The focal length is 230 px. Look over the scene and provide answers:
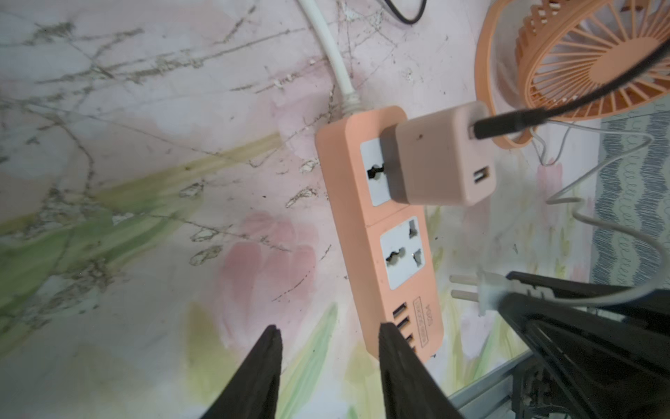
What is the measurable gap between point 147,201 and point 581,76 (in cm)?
34.0

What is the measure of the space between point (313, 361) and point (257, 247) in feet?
0.27

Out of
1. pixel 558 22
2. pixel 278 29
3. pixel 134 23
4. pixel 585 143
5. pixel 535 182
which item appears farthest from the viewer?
pixel 585 143

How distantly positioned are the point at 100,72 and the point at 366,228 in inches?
5.20

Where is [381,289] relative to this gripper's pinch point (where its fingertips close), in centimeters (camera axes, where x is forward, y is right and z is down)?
(4.1, 3.0, -0.4)

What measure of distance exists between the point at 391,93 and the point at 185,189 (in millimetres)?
149

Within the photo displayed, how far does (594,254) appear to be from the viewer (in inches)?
20.73

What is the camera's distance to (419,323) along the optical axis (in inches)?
6.14

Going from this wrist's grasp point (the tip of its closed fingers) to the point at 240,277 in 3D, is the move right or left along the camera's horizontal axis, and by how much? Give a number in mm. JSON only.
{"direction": "left", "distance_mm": 48}

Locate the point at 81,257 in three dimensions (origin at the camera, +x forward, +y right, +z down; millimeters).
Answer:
(93, -99, 20)

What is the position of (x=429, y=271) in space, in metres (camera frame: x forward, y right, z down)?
(0.159, 0.067, 0.043)

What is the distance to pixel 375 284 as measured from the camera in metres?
0.14

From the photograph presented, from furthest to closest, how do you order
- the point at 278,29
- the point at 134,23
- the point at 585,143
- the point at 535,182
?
the point at 585,143, the point at 535,182, the point at 278,29, the point at 134,23

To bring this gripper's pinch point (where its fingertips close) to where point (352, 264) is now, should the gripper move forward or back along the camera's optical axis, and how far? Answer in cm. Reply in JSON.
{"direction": "forward", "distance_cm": 5.6}

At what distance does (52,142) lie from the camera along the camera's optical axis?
0.09 meters

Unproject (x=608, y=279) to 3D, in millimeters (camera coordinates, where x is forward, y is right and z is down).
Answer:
(513, 610, 154)

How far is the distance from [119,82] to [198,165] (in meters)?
0.04

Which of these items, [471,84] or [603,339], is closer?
[603,339]

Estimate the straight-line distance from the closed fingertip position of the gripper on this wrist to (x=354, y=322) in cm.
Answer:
7.7

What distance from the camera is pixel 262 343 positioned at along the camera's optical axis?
0.08 metres

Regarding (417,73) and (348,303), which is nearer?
(348,303)

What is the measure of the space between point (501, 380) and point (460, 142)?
341mm

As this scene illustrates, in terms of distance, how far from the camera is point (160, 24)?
103mm

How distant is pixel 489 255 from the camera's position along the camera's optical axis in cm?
26.3

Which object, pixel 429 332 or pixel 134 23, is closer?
pixel 134 23

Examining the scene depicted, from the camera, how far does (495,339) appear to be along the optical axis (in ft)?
0.92

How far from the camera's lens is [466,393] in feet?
0.82
